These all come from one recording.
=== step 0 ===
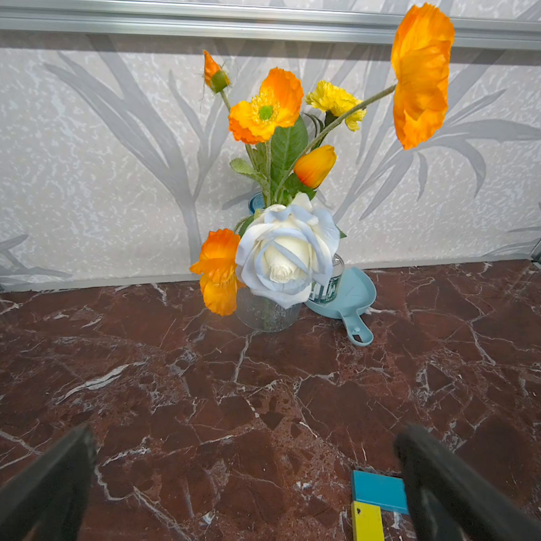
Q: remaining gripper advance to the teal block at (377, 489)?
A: 13.9cm
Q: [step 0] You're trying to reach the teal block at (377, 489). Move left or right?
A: right
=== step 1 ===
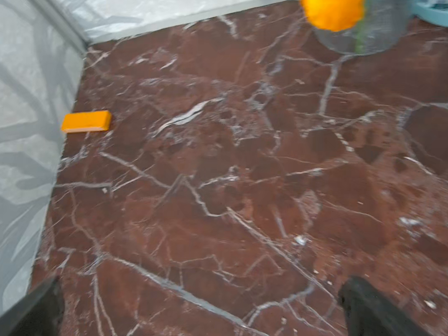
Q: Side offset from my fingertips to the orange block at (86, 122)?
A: left by 19.5cm
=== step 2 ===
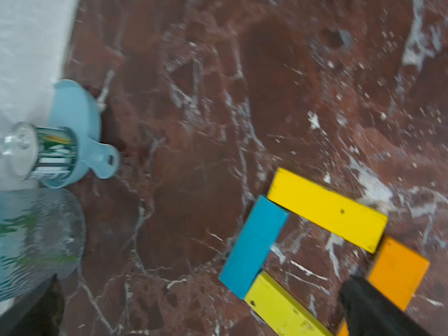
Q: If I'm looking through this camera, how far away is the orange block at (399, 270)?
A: 21.1cm
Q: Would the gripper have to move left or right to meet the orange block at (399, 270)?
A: right
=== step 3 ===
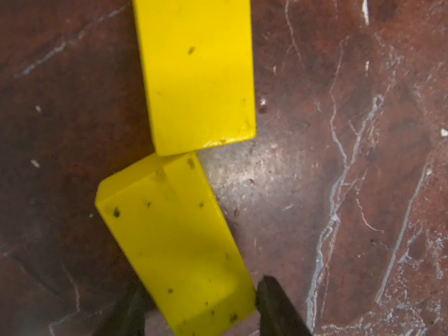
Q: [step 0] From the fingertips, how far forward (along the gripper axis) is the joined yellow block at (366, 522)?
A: 11.1cm
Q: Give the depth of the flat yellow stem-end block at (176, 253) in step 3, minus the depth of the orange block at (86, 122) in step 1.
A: -39.0cm
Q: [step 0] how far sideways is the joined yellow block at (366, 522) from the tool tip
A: right by 12.9cm
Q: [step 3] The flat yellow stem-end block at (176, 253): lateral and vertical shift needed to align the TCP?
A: left by 0.8cm, then up by 2.0cm
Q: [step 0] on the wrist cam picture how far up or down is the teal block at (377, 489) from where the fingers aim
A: down by 27.8cm
